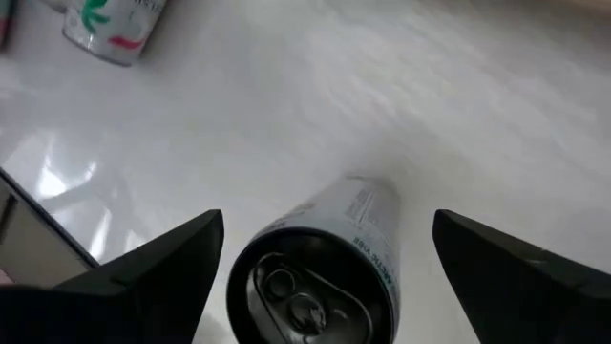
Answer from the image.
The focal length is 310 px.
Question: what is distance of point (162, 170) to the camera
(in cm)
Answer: around 30.3 cm

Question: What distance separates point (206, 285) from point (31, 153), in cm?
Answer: around 40.1 cm

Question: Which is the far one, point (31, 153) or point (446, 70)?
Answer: point (31, 153)

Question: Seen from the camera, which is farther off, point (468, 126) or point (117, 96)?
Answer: point (117, 96)

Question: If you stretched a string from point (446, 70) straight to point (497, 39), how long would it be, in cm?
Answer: around 3.6 cm

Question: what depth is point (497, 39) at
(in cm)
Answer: around 20.5 cm

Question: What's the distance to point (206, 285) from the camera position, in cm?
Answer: around 9.0 cm

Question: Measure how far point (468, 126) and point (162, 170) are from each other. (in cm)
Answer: around 26.9 cm

